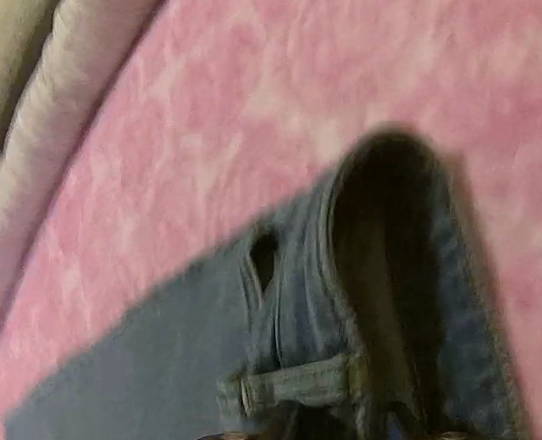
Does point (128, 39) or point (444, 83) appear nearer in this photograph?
point (444, 83)

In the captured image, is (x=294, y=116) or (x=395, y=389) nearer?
(x=395, y=389)

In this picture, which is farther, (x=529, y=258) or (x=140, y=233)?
(x=140, y=233)

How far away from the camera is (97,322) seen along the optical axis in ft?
1.40

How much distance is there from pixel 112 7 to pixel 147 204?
31.0 centimetres

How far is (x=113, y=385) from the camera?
36.0 cm

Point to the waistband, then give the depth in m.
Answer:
(390, 295), 0.150 m

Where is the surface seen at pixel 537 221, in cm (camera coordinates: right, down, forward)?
(7.7, -0.1, 13.8)

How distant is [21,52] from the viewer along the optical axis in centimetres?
68.1

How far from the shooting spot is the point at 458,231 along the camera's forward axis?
14.6 cm

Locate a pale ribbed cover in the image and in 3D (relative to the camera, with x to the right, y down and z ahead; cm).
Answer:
[57, 102], at (-29.6, -16.7, 66.6)

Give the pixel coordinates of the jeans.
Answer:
(142, 364)

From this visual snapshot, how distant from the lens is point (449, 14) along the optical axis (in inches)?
7.62

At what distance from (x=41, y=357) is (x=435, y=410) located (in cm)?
56.9

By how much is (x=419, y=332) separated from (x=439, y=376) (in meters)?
0.01

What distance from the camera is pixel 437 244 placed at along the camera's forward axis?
14.6 cm

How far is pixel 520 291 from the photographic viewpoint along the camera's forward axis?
13.5 centimetres

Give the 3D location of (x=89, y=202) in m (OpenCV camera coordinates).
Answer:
(-0.203, -0.023, 0.557)

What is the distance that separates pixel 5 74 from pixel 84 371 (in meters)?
0.51

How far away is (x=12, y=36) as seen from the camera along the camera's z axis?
0.68 m

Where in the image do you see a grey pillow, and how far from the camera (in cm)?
(3, 40), 69.2 cm
